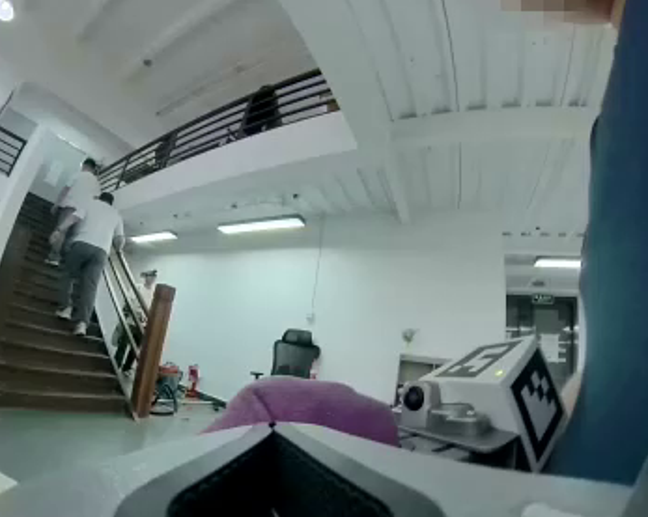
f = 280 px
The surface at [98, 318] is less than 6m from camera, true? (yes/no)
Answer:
Yes.
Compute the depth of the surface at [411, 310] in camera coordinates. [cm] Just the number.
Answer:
276.8
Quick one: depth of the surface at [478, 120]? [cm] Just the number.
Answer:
186.5
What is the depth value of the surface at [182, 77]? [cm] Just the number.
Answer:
496.7
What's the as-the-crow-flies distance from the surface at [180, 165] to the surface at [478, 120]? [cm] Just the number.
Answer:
307.8
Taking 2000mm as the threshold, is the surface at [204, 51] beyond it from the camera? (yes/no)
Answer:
Yes.
